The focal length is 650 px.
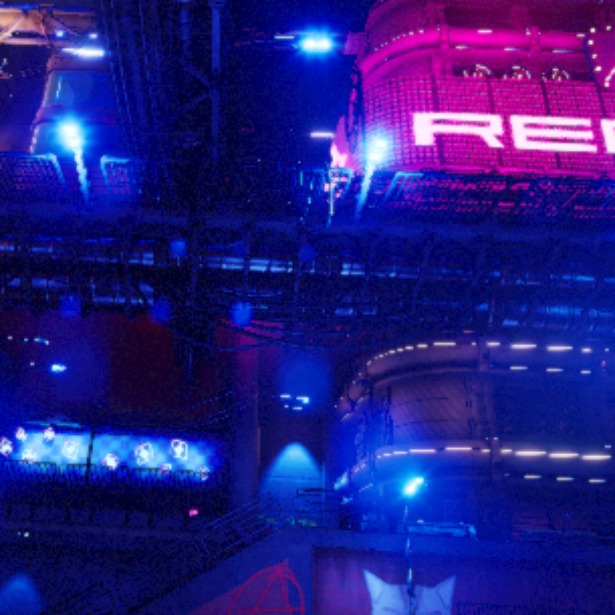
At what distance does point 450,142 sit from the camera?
33.8m

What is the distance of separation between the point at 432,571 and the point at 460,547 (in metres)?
1.19

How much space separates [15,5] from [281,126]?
3211cm

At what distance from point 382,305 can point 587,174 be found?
1740cm

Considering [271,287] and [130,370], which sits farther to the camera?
[130,370]

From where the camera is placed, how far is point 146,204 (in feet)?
57.3

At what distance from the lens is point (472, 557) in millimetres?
22274

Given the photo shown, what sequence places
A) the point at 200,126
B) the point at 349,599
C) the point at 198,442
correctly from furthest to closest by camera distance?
the point at 198,442
the point at 349,599
the point at 200,126

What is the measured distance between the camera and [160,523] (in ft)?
88.1

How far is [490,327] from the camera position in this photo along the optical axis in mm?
20510

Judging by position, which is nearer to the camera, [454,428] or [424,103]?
[454,428]

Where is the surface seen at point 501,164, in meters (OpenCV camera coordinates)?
(9.29, -7.19, 33.62)

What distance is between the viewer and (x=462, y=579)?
22.0m

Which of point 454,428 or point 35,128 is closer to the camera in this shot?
point 454,428

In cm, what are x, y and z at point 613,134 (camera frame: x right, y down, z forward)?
(1515, -890, 3521)

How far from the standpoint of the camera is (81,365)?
35.8 metres

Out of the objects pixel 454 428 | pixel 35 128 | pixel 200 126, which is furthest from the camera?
pixel 35 128

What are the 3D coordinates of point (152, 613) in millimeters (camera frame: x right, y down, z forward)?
(-4882, 9404, 19821)

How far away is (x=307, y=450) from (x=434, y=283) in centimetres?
2466

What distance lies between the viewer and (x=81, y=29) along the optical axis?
45310 mm

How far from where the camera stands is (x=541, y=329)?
68.3 feet

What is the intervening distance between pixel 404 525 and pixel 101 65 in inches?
1489

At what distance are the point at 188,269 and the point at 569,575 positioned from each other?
15.6 m
